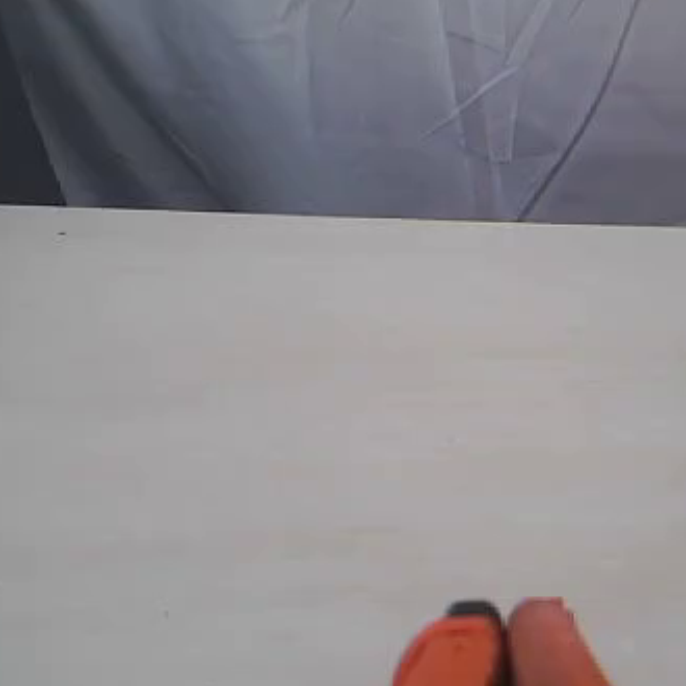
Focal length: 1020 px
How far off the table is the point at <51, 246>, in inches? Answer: 0.0 inches
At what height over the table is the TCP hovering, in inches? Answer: 7.1 inches
